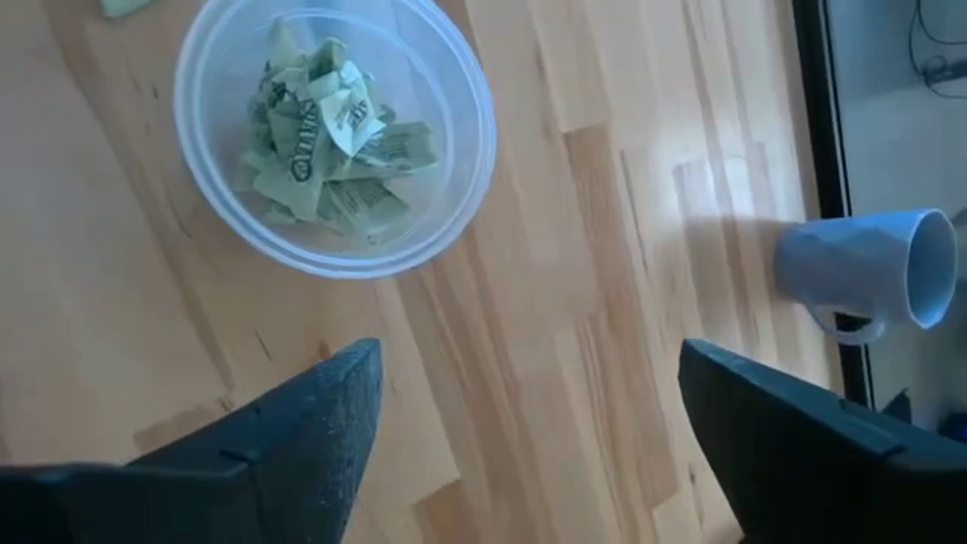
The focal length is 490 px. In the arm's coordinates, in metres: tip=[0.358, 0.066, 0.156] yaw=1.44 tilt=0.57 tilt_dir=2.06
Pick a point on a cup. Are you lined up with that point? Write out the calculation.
Cup: pixel (865, 265)
Going straight down, the gripper lands at: (365, 296)
Gap right in the image ≈ 0.353 m
Gap up in the image ≈ 0.014 m
Image right, in the arm's axes = (cos(yaw), sin(yaw)) = (cos(1.44), sin(1.44)) = (0.130, 0.991)
Image up, in the arm's axes = (-sin(yaw), cos(yaw)) = (-0.991, 0.130)
Move = gap right · image right + gap up · image up = 0.353 · (0.130, 0.991) + 0.014 · (-0.991, 0.130) = (0.032, 0.352) m
New position = tip + move = (0.358, 0.066) + (0.032, 0.352) = (0.390, 0.418) m
Distance to move = √(0.032² + 0.352²) = 0.353 m
Lined up (within 0.02 m)? 0.353 ≥ 0.02, so no
